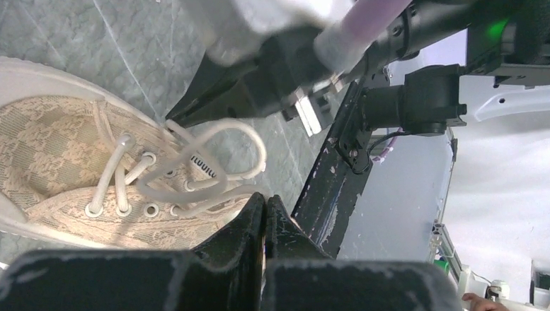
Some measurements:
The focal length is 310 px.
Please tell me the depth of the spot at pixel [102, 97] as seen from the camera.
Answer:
Depth: 18.2 cm.
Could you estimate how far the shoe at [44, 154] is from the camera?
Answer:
The depth is 16.7 cm.
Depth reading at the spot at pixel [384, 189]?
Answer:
55.4 cm or so.
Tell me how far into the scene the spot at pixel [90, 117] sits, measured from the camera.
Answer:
Estimated at 17.7 cm.
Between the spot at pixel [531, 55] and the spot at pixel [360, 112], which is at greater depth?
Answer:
Farther: the spot at pixel [360, 112]
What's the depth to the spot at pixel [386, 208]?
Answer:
That's 56.1 cm.
